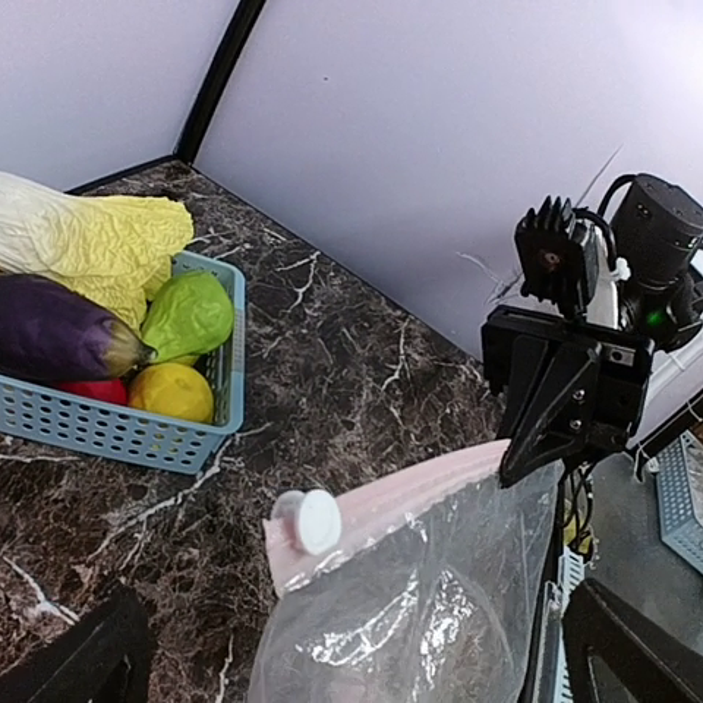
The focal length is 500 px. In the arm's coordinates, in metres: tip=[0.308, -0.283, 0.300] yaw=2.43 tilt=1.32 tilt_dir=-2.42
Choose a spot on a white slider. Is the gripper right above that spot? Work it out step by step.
White slider: at (308, 520)
Going straight down, the gripper lands: below the image
Error right in the image ≈ -0.012 m
Error up in the image ≈ 0.021 m
Image right, in the arm's axes = (cos(yaw), sin(yaw)) = (cos(2.43), sin(2.43)) = (-0.757, 0.653)
Image up, in the arm's axes = (-sin(yaw), cos(yaw)) = (-0.653, -0.757)
Move = error right * image right + error up * image up = -0.012 * (-0.757, 0.653) + 0.021 * (-0.653, -0.757) = (-0.005, -0.024) m
Target = tip + move = (0.308, -0.283) + (-0.005, -0.024) = (0.303, -0.307) m
Distance to move = sqrt((-0.005)^2 + (-0.024)^2) = 0.025 m
Lined up (within 0.02 m)? 0.025 >= 0.02, so no
